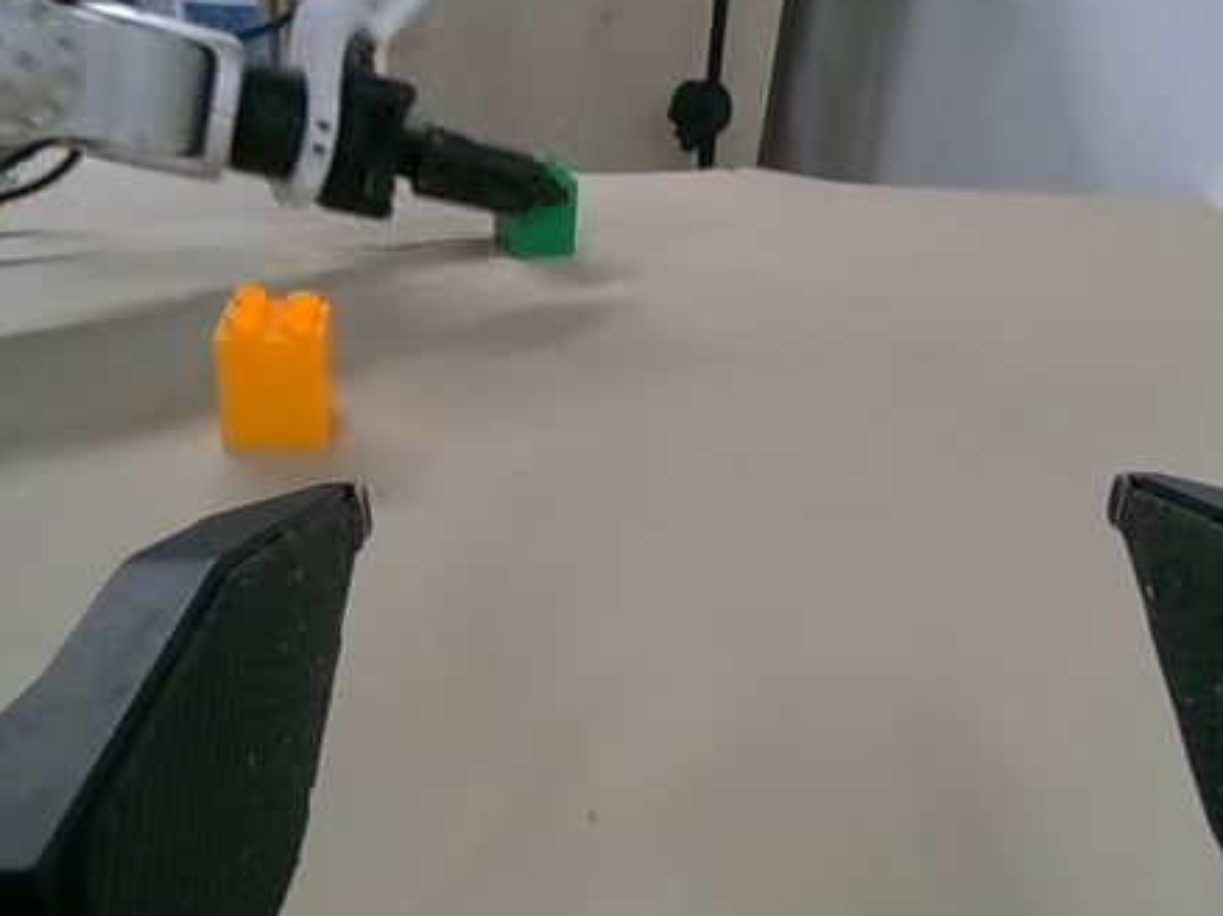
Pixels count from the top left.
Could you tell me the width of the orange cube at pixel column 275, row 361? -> roughly 3 cm
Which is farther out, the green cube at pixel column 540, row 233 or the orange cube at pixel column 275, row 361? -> The green cube is the more distant one.
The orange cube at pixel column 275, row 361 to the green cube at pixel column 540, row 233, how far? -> The distance is about 22 cm.
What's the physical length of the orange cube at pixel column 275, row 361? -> Somewhere around 5 cm.
